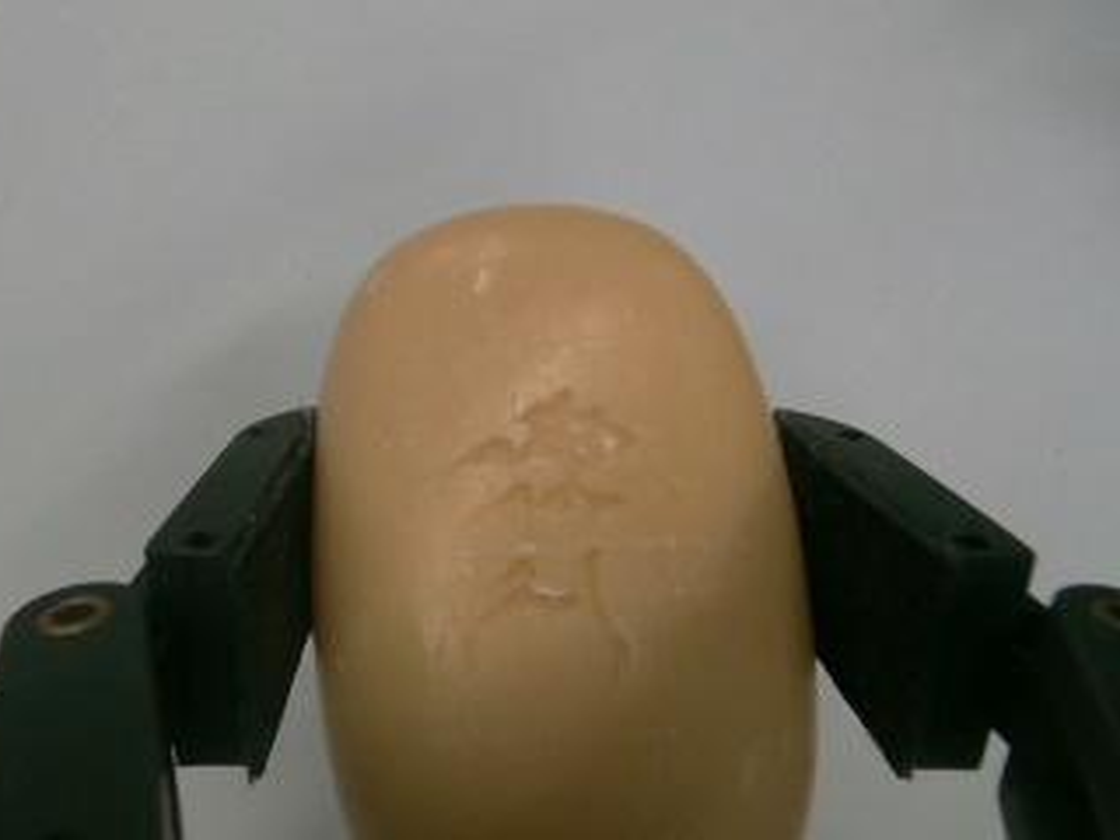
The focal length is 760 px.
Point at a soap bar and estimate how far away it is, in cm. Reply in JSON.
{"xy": [565, 663], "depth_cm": 7.2}
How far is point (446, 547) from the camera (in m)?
0.076
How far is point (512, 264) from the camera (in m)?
0.088
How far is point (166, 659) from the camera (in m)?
0.066
